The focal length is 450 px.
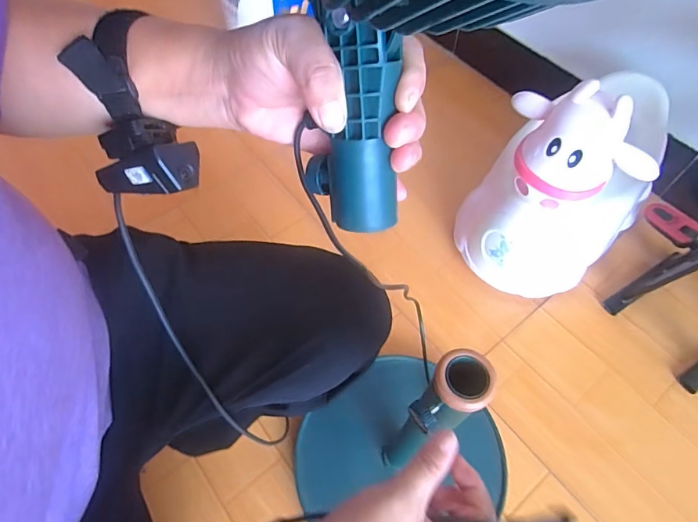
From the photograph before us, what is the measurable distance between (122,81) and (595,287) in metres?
0.80

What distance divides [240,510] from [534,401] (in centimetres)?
46.8

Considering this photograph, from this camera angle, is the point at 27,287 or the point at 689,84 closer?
the point at 27,287

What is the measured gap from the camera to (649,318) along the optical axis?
78.0cm

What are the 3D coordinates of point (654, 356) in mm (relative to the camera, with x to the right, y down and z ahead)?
(507, 159, 742)

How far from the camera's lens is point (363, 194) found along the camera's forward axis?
239 millimetres

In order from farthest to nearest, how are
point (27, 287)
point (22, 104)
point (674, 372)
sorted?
point (674, 372)
point (22, 104)
point (27, 287)

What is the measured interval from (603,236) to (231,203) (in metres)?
0.69

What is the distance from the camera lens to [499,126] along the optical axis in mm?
1011

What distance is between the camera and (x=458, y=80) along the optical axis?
1.02 m

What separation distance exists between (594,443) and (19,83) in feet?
2.62

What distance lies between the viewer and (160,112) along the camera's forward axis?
0.926 ft

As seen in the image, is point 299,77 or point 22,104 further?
point 22,104

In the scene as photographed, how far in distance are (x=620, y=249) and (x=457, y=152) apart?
36.4 centimetres

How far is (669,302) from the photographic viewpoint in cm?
78.8

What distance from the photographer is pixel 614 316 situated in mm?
774

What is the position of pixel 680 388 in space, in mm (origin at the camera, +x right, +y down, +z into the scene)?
(525, 203, 708)

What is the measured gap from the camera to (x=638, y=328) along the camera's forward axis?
76.8cm

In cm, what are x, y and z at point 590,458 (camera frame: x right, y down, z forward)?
(35.9, 29.4, 66.4)

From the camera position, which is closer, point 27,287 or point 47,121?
point 27,287

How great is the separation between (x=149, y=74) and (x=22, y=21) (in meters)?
0.08

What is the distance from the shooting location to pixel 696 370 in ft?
2.34

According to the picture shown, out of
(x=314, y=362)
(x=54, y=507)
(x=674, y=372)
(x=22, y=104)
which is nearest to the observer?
(x=54, y=507)
